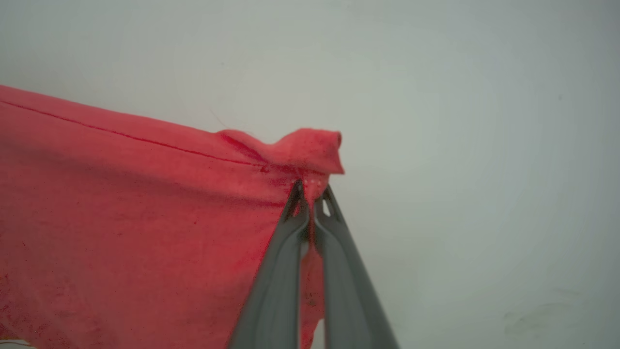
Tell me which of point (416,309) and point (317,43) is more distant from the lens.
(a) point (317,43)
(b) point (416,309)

(b)

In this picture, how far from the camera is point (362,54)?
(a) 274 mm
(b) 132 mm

(a)

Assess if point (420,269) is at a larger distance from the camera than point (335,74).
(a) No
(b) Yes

(b)

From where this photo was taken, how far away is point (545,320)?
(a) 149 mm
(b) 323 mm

(b)

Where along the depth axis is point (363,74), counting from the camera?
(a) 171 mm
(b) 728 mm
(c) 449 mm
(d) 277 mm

(d)

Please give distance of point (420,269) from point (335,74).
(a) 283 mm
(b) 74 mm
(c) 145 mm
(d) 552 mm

(a)

